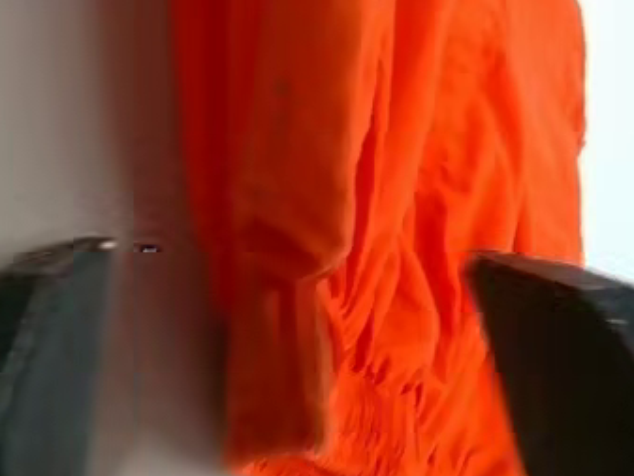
**Question:** hey which is further back, the spot at (29, 269) or the spot at (264, 296)
Answer in a sentence.
**Answer:** Ranking the spot at (29, 269) and the spot at (264, 296) by depth, the farther comes out as the spot at (264, 296).

**Question:** Of the spot at (87, 49) and the spot at (476, 100), which one is farther from the camera? Answer in a sentence.
**Answer:** Checking the spot at (476, 100) against the spot at (87, 49), the farther from the camera turns out to be the spot at (476, 100).

**Question:** i need the depth for the spot at (454, 247)
Answer in a sentence.
**Answer:** Relative to the camera, the spot at (454, 247) sits at a depth of 21.1 cm.

